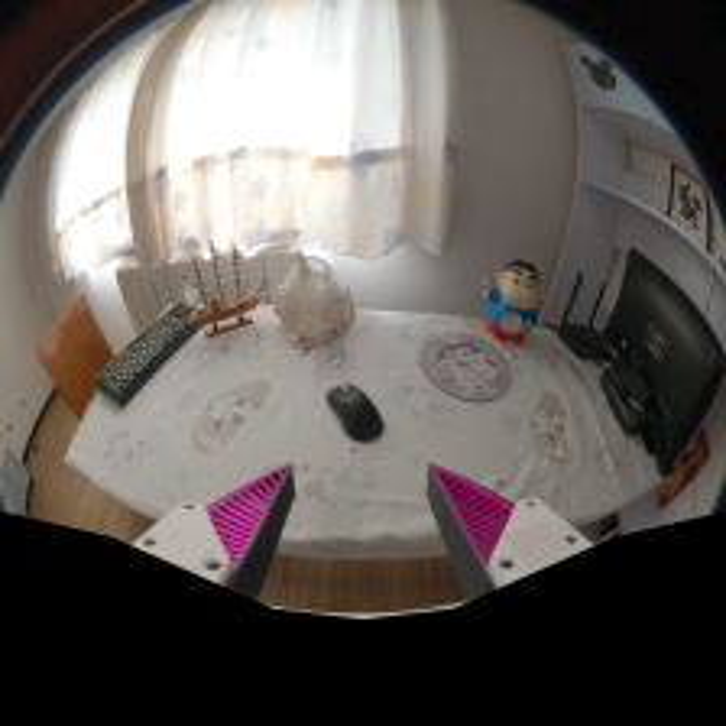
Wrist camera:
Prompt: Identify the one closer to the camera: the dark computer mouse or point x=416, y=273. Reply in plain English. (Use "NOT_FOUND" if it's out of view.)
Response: The dark computer mouse.

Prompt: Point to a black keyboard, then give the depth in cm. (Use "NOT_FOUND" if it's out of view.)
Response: x=144, y=351, 52.4 centimeters

